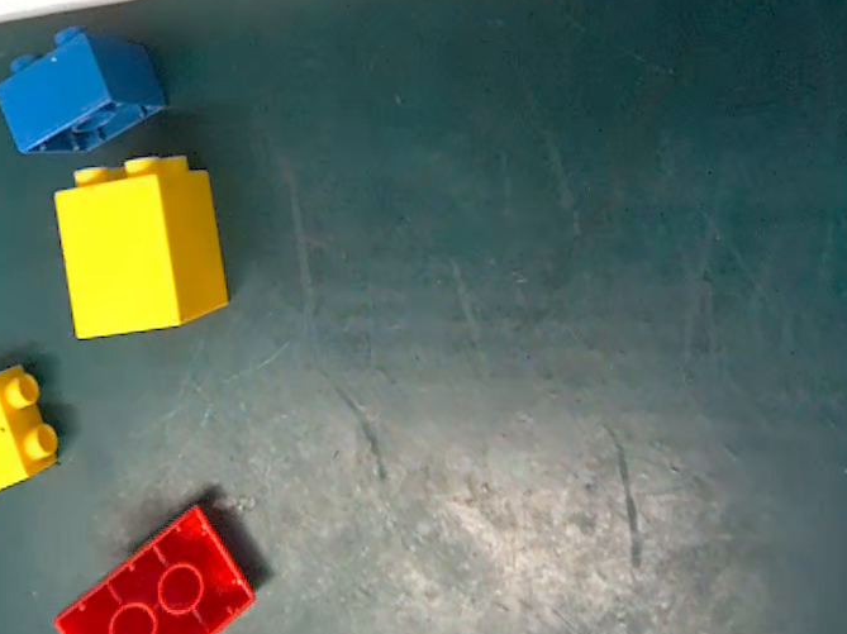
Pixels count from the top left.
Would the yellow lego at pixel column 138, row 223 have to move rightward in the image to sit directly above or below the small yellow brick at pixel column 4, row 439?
No
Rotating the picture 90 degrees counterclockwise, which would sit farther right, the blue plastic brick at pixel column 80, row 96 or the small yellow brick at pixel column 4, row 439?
The small yellow brick
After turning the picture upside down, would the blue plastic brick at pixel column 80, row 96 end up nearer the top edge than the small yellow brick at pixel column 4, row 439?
No
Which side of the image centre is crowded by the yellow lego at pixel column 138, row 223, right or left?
Left
